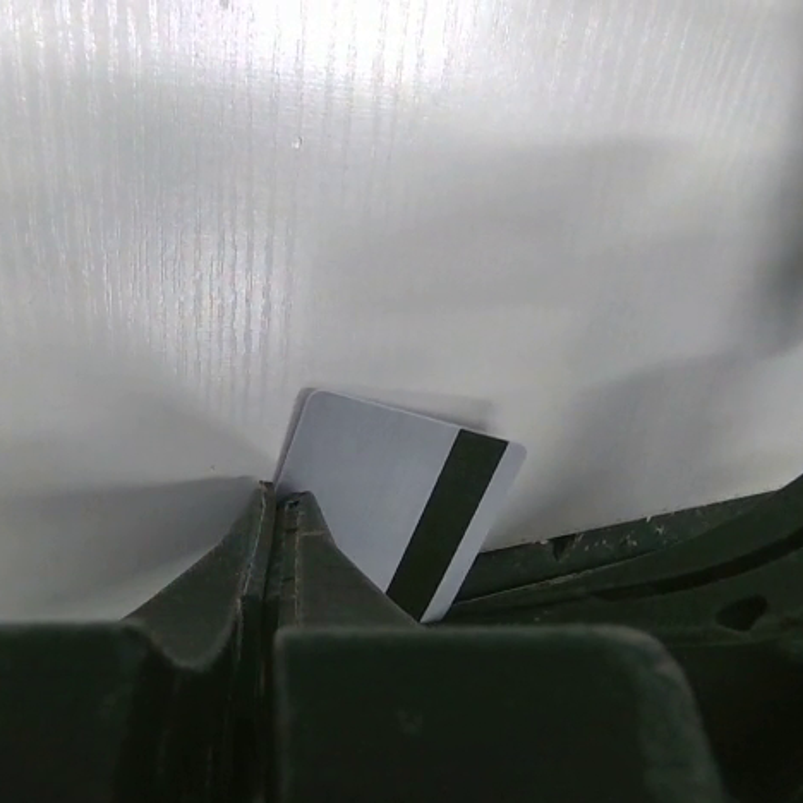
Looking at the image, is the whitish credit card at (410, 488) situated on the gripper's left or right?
Right, no doubt.
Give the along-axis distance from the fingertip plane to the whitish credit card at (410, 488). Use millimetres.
The whitish credit card at (410, 488): 8 mm.
